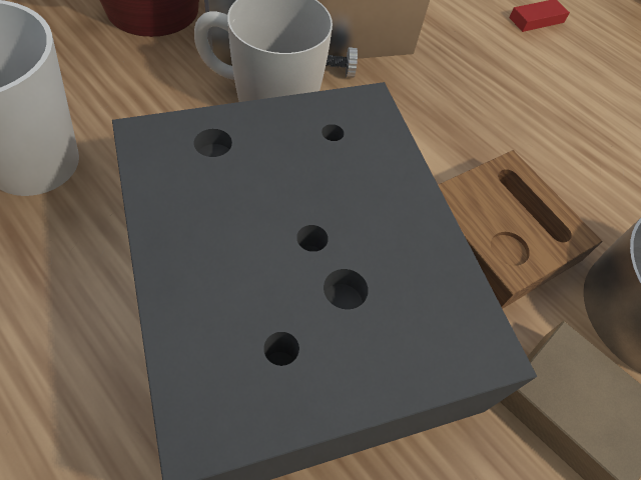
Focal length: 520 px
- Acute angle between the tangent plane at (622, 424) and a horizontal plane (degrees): 0
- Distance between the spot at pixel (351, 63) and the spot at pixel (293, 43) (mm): 50
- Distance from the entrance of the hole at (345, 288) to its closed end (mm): 17
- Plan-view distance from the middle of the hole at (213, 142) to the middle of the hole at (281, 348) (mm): 131
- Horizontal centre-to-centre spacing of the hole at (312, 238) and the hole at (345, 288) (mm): 34
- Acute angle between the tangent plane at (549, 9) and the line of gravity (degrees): 90
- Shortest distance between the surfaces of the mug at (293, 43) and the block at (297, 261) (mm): 28
